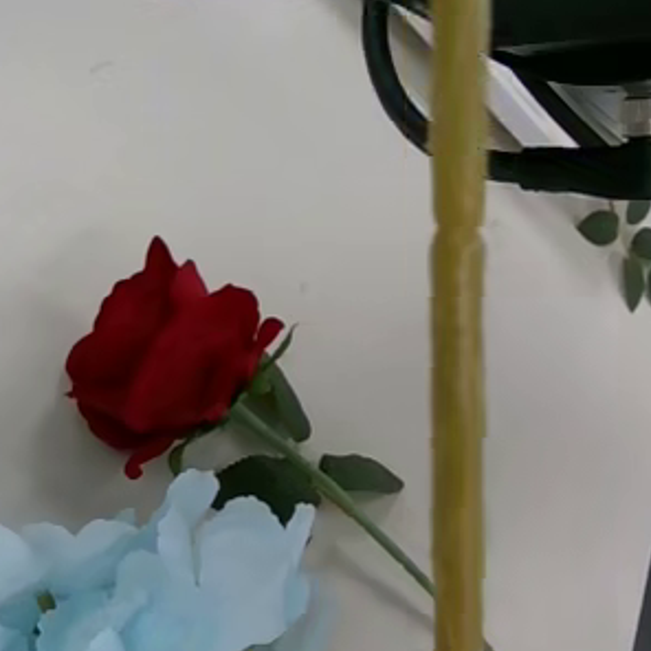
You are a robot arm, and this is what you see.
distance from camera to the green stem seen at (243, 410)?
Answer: 37.6 cm.
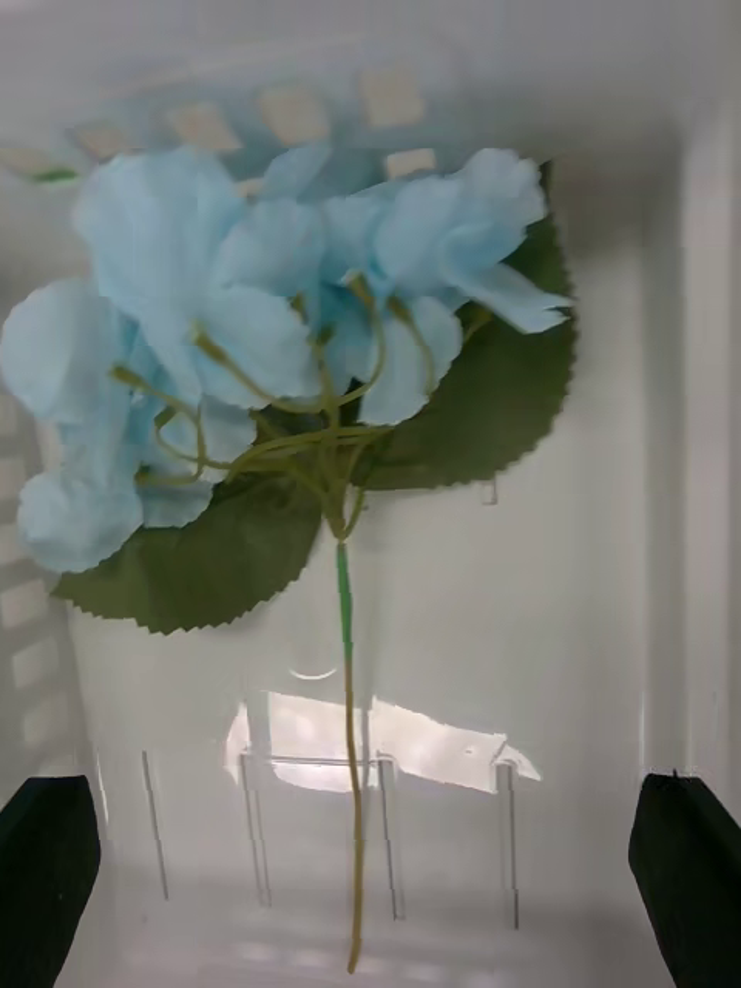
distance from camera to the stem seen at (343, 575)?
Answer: 23.1 cm.
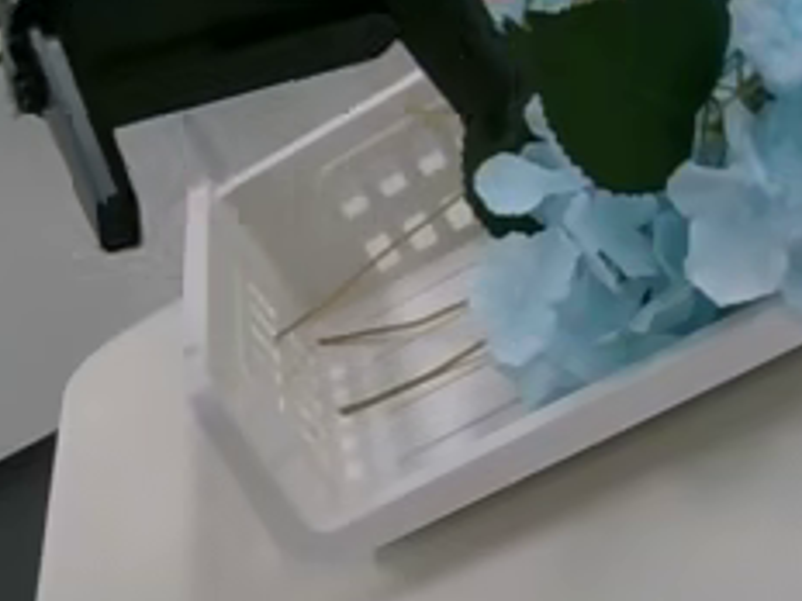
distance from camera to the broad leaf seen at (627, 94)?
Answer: 49.8 cm.
